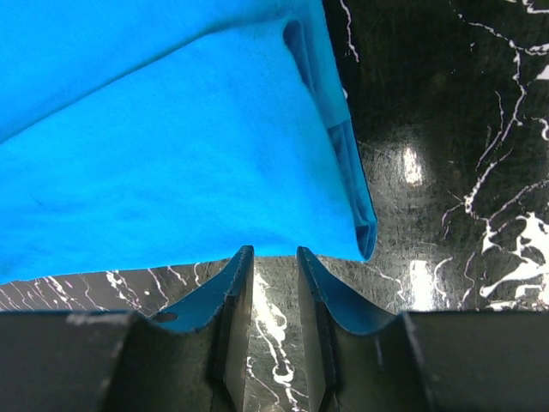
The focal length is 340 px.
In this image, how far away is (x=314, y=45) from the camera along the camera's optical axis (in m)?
0.124

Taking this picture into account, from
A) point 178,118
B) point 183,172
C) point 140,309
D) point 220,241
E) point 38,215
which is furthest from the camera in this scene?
point 140,309

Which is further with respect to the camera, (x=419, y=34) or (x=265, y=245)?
(x=265, y=245)

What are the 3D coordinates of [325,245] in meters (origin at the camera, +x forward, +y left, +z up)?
(0.181, -0.026, -0.019)

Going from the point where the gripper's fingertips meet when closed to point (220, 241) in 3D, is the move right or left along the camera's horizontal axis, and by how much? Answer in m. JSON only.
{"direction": "left", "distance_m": 0.035}

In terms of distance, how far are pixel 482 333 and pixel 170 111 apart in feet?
0.538

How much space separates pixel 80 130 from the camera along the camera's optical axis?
19.3cm

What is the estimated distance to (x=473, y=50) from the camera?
0.399ft

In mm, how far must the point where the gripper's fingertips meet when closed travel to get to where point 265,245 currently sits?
59

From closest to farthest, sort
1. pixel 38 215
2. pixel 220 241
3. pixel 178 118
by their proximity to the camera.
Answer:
pixel 178 118
pixel 220 241
pixel 38 215

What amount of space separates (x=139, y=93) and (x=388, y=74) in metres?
0.117

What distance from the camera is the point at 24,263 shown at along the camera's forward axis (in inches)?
12.65

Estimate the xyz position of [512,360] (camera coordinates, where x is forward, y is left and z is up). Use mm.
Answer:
(31, -22, -14)

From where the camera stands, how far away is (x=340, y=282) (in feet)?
0.332

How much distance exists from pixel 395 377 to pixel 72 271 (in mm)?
339

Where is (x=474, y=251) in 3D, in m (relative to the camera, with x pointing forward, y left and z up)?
(0.171, -0.101, -0.021)

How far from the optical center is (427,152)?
5.85 inches

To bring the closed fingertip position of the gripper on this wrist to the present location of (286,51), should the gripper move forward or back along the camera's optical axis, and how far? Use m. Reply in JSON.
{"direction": "back", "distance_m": 0.028}

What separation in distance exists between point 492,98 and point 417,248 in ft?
0.273

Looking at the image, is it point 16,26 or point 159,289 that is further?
point 159,289

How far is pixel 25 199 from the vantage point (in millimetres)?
258

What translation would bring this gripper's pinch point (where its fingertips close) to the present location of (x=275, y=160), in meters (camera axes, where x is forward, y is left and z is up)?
(0.015, -0.001, 0.043)

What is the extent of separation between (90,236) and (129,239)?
0.041 m

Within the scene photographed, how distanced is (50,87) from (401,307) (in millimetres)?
246

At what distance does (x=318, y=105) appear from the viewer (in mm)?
137

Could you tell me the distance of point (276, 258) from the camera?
8.65 inches
